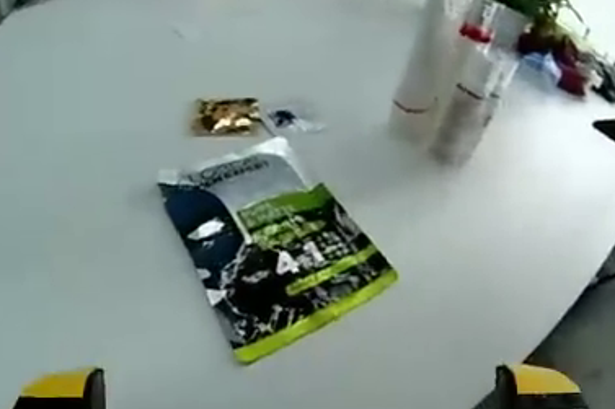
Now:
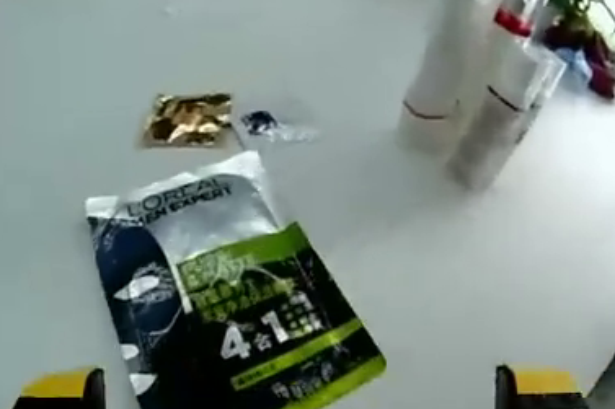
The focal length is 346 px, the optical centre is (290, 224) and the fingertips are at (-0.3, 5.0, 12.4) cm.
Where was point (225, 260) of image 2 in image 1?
[273, 208]
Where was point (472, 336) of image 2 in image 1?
[457, 271]
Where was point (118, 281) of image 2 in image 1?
[189, 225]
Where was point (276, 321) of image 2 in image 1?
[314, 248]
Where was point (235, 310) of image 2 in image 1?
[284, 241]
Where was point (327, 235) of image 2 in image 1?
[344, 193]
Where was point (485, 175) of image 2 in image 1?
[460, 152]
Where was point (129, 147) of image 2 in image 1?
[178, 136]
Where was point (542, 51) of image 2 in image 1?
[498, 54]
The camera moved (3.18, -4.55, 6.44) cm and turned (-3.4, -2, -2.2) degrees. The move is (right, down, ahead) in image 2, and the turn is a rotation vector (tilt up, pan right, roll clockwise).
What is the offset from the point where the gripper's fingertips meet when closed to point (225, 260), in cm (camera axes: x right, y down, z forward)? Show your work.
In image 1: (273, 208)
Lens distortion: small
With the camera's turn undone = (273, 208) rotated by (3.4, 2, 2.2) degrees = (286, 187)
Parallax in y = 187 - 260 = -73 px
Pixels from centre = 187 - 224 = -37 px
Depth = (focal length * move down - pixels from centre * move ahead) / parallax = (346 * (-4.55) - (-37) * 6.44) / (-73) = (-1574.3 - (-238.28)) / (-73) = -1336.02 / (-73) = 18.3 cm
Right of the camera = (x - centre x) * depth / focal length = (225 - 290) * 18.3 / 346 = -3.4 cm
Down from the camera = (y - centre y) * depth / focal length = (260 - 224) * 18.3 / 346 = 1.9 cm
From the fingertips = (right, down, depth) - fingertips = (-3.4, 1.9, 18.3) - (-0.3, 5.0, 12.4) = (-3.1, -3.1, 5.9) cm
Between the fingers? no
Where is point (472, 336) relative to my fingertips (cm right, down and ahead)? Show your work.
In image 1: (457, 271)
Lens distortion: too large to triangulate
Depth ~ 17.6 cm
Right of the camera ~ 10.7 cm
Down from the camera ~ 6.6 cm
From the fingertips = (right, down, depth) - fingertips = (10.7, 6.6, 17.6) - (-0.3, 5.0, 12.4) = (11.0, 1.6, 5.2) cm
Between the fingers? no
